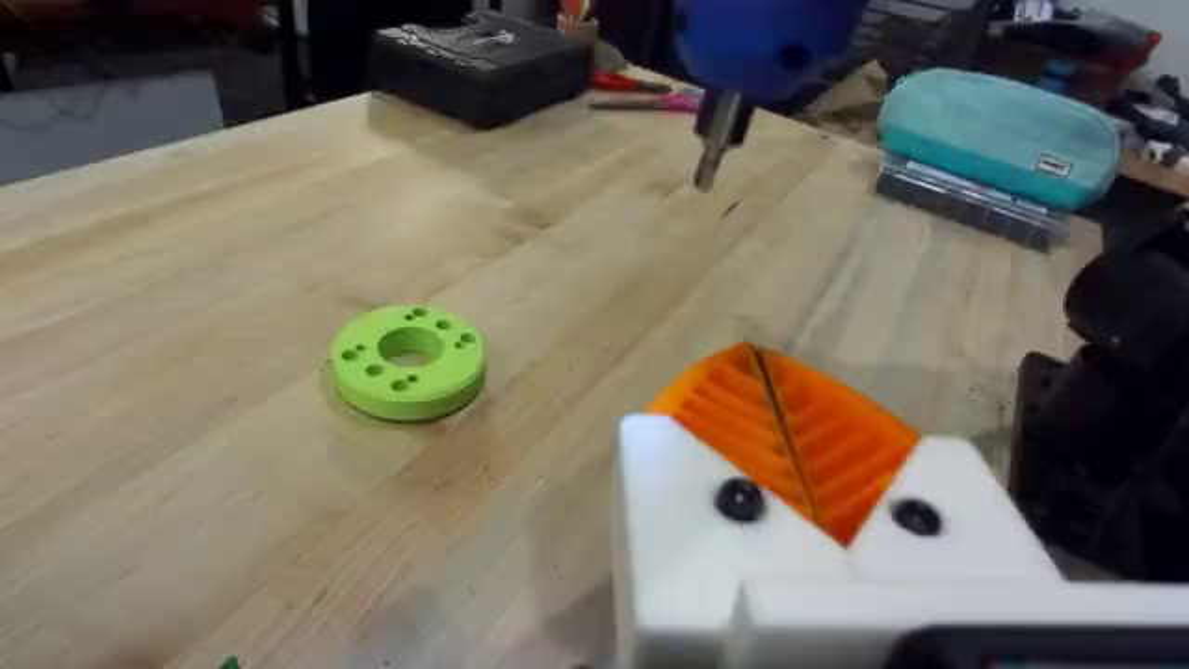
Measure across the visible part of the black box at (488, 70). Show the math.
Real size ≈ 23.8 cm
Edge pixels: (375, 37), (574, 96)
Apparent size = sqrt((574 - 375)^2 + (96 - 37)^2) = 208 px
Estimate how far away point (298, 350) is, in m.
0.410
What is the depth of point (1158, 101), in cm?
143.4
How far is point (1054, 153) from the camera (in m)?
0.701
